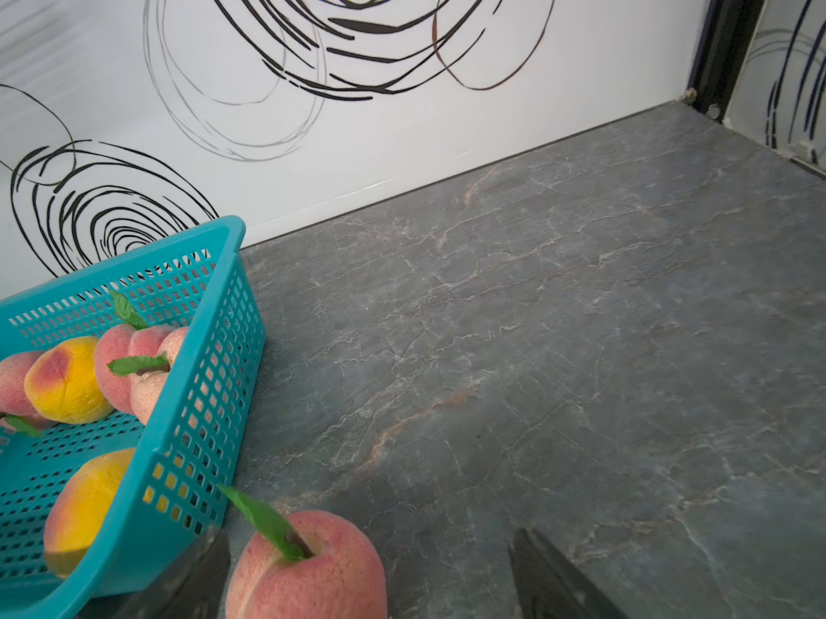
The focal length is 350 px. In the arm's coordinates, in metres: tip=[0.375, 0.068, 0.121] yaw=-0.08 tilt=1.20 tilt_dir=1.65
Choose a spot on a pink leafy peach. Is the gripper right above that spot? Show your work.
Pink leafy peach: at (310, 568)
Spot straight below the gripper: (457, 563)
Offset right in the image ≈ -0.049 m
Offset up in the image ≈ -0.007 m
Image right, in the arm's axes = (cos(yaw), sin(yaw)) = (cos(-0.08), sin(-0.08)) = (0.997, -0.080)
Image up, in the arm's axes = (-sin(yaw), cos(yaw)) = (0.080, 0.997)
Move = offset right × image right + offset up × image up = -0.049 × (0.997, -0.080) + (-0.007) × (0.080, 0.997) = (-0.049, -0.003) m
New position = tip + move = (0.375, 0.068) + (-0.049, -0.003) = (0.326, 0.065) m
Distance to move = √((-0.049)² + (-0.003)²) = 0.049 m
Lined up (within 0.02 m)? 0.049 ≥ 0.02, so no
